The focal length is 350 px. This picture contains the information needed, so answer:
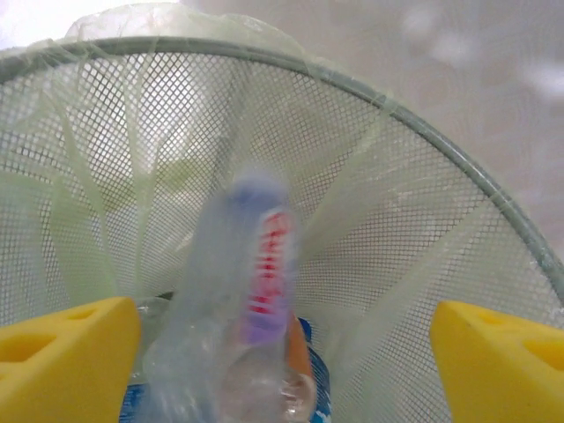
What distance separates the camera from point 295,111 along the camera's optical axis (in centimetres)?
21.6

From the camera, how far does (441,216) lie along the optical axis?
0.199m

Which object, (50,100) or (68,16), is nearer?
(50,100)

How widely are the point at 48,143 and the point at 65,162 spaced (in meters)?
0.016

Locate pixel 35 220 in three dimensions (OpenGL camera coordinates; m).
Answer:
(-0.120, -0.005, -0.167)

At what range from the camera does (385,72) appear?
0.274 metres

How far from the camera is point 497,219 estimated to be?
177mm

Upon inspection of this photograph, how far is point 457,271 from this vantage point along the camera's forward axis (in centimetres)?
18.9

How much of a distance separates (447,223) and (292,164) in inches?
4.12

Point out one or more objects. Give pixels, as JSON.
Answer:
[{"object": "blurred clear bottle", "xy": [233, 308]}]

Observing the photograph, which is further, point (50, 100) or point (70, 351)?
point (50, 100)

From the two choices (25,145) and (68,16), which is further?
(68,16)

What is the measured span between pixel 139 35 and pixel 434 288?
0.679 feet

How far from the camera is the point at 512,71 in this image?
0.844ft

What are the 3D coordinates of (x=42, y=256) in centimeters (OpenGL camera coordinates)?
(-12.5, -2.4, -18.0)

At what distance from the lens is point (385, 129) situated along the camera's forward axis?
0.205 m

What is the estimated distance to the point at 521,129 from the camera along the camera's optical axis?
28.8 cm

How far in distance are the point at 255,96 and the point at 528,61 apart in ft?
0.671
